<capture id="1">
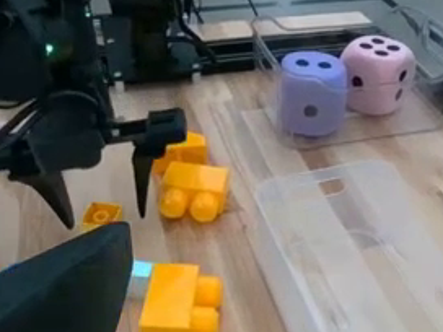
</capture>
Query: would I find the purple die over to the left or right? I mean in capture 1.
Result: right
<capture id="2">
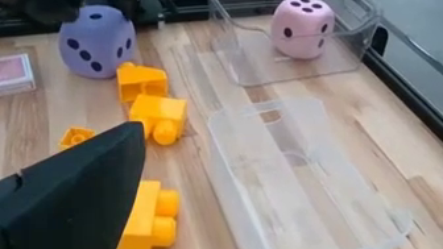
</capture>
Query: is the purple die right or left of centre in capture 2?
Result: left
